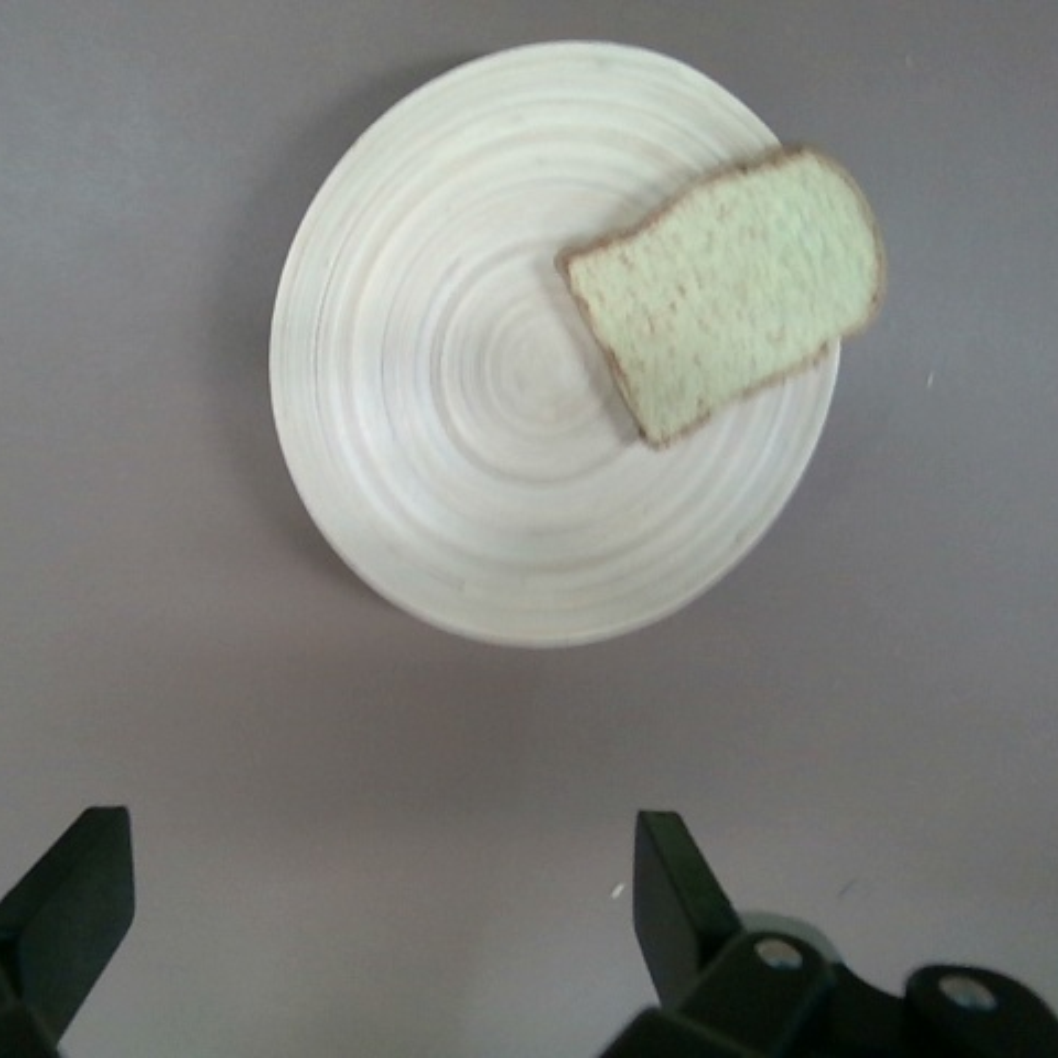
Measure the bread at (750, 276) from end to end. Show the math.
Real size ~ 14.5 cm
Edge pixels: (605, 353), (872, 213)
Apparent size = sqrt((872 - 605)**2 + (353 - 213)**2) = 301 px
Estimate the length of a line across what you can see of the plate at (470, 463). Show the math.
Real size ~ 30.6 cm
Edge pixels: (459, 67), (631, 630)
Apparent size = sqrt((631 - 459)**2 + (630 - 67)**2) = 589 px
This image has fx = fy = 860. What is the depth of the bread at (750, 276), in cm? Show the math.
Depth = focal length * real size / apparent size = 860 * 14.5 / 301 = 41.4 cm
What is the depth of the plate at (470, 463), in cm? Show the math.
Depth = focal length * real size / apparent size = 860 * 30.6 / 589 = 44.7 cm
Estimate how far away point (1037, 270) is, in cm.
51.8
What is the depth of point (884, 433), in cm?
53.4
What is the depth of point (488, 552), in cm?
48.5
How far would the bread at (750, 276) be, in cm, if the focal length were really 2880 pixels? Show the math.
Depth = focal length * real size / apparent size = 2880 * 14.5 / 301 = 138.7 cm
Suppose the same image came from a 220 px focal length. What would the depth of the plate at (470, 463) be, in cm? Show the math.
Depth = focal length * real size / apparent size = 220 * 30.6 / 589 = 11.4 cm
